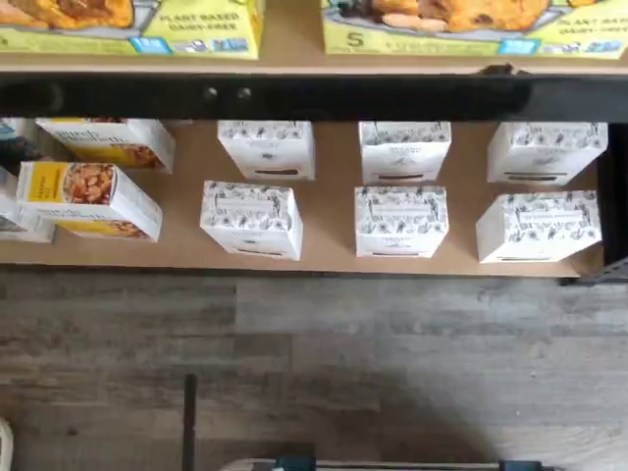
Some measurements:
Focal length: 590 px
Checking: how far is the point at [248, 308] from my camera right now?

103.6 centimetres

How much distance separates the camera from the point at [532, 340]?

99.6 centimetres

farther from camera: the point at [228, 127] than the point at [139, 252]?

Nope

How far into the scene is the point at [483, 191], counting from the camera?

97.5 centimetres

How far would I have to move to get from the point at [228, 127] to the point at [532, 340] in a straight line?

60.7 centimetres

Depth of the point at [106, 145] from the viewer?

90.3 centimetres

